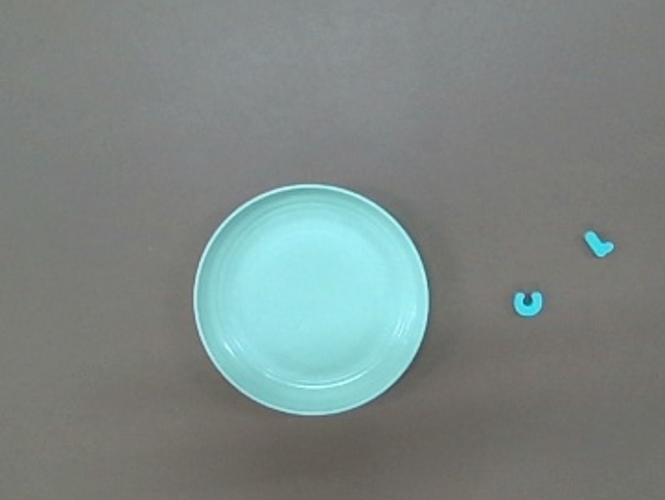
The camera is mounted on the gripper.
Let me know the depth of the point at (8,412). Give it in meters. Roughly 0.650m.
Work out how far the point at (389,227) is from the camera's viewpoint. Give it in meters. Roughly 0.598m.
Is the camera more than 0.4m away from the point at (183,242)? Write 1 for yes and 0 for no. 1
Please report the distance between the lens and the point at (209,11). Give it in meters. Roughly 0.601m.
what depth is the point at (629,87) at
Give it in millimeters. Roughly 595mm.
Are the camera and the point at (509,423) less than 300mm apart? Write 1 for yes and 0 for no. 0
